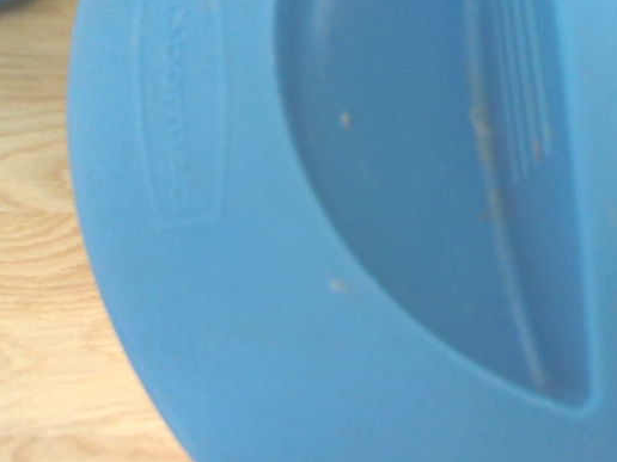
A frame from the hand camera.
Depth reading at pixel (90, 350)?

~12.6 inches.

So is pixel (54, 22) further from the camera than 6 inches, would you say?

Yep.

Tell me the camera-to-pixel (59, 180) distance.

~13.2 inches.

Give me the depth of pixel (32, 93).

~13.5 inches.

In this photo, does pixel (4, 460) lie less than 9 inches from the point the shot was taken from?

Nope.

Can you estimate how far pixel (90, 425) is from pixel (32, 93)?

~6.0 inches.

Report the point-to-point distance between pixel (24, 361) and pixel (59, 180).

~3.2 inches.

